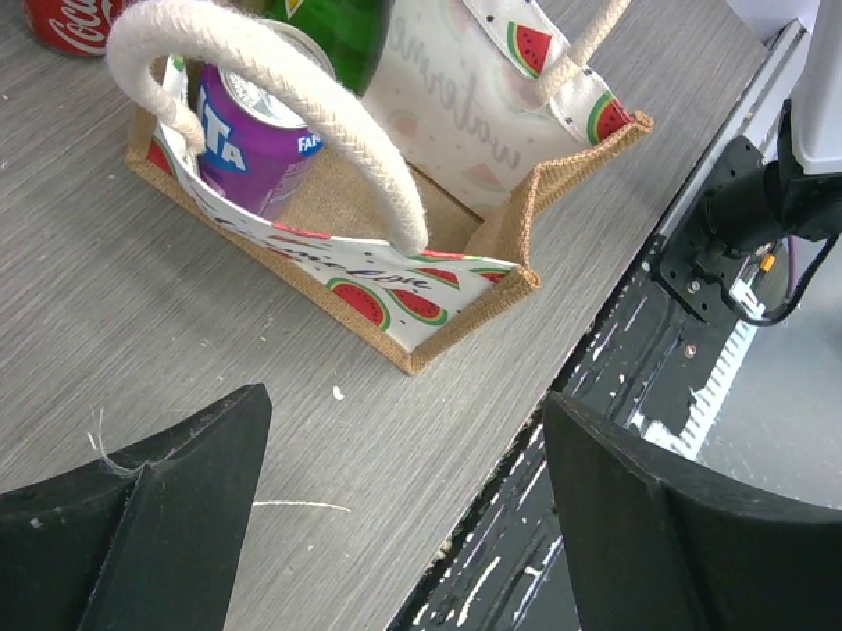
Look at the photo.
Q: In gripper-forward terms, how far away is the red can from the tips?
A) 0.387 m
B) 0.627 m
C) 0.147 m
D) 0.238 m
A: D) 0.238 m
Q: the bag at (364, 263) less than 0.15 m from the end effector fingertips
A) Yes
B) No
A: A) Yes
Q: How far left or right of the fingertips is the red can?
A) 0.186 m right
B) 0.186 m left
A: B) 0.186 m left
